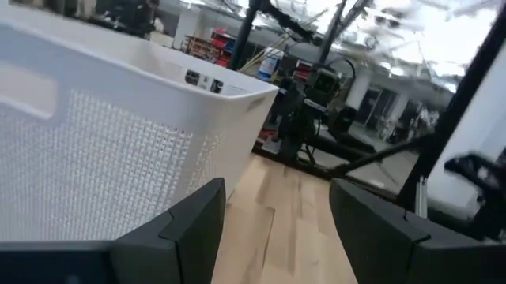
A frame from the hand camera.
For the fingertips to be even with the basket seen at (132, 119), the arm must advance 0.06 m.
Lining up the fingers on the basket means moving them 0.09 m left and 0.02 m up.
